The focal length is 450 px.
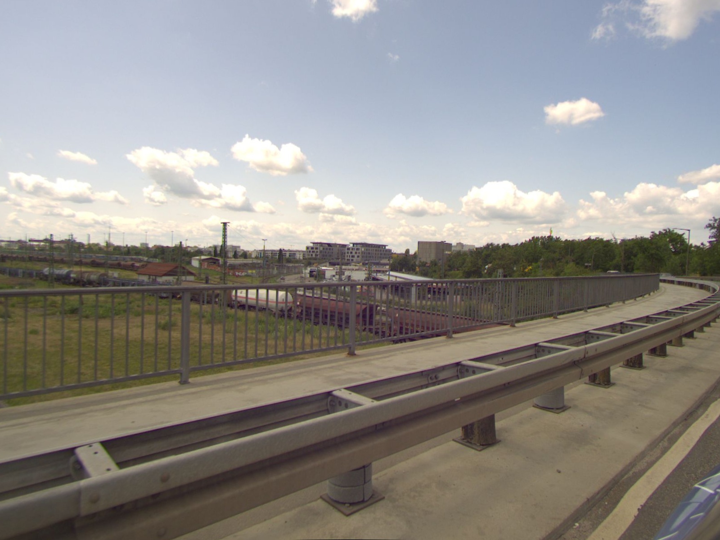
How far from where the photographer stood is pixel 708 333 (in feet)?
31.0

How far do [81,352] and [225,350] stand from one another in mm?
13193

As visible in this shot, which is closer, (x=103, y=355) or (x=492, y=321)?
(x=492, y=321)

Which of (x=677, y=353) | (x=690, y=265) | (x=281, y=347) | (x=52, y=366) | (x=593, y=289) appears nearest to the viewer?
(x=677, y=353)

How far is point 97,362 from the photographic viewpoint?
38.5 m

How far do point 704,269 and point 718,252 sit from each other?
358cm

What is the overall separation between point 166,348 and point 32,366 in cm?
1200

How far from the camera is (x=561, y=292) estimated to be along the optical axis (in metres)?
11.3

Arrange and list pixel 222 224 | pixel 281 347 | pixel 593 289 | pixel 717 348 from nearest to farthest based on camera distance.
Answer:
pixel 717 348, pixel 593 289, pixel 281 347, pixel 222 224

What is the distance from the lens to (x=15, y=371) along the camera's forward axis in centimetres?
3430

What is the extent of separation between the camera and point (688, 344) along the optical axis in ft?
26.5

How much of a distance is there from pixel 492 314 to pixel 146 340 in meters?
47.8

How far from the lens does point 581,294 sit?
12439 mm

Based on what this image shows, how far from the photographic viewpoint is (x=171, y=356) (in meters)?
41.3

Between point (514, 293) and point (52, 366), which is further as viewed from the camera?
point (52, 366)

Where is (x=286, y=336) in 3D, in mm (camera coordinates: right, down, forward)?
(-8404, 7338, 51043)

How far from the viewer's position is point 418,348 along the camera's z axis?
46.1m

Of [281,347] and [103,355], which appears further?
[281,347]

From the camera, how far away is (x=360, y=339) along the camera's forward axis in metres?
50.6

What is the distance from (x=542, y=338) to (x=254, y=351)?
40264 millimetres

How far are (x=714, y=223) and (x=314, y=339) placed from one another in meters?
62.3

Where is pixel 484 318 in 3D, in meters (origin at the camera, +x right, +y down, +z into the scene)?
(2.39, 0.89, 8.63)

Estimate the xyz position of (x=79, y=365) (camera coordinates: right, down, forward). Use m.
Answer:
(-23.20, 7.57, 36.55)
